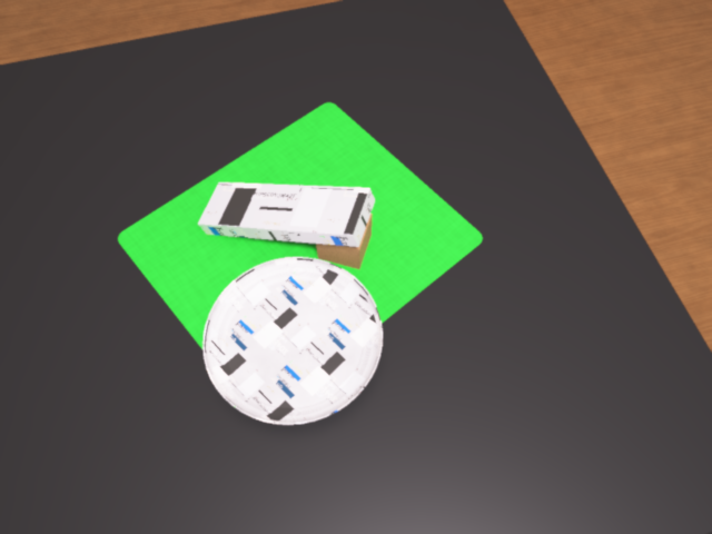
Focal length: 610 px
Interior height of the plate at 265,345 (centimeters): 1.6 cm
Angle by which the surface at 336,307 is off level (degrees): 0°
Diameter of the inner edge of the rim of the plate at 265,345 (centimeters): 17.7 cm
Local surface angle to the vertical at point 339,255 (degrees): 0°
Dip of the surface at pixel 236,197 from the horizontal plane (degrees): 18°
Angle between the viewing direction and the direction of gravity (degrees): 29°
